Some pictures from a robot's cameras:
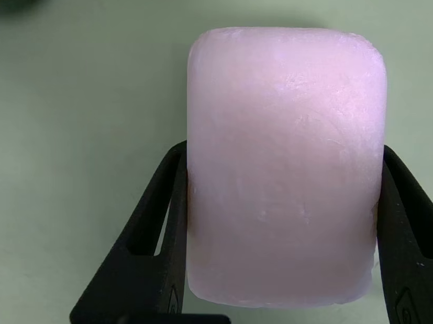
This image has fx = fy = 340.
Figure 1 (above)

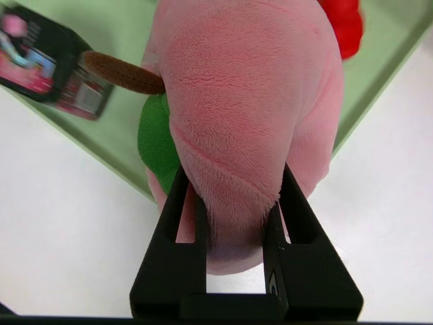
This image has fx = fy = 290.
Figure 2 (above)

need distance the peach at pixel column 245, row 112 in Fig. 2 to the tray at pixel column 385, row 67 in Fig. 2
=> 21.6 centimeters
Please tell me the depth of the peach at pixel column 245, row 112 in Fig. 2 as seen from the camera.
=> 9.3 centimeters
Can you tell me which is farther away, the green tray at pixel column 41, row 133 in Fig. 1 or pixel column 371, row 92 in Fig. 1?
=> the green tray at pixel column 41, row 133 in Fig. 1
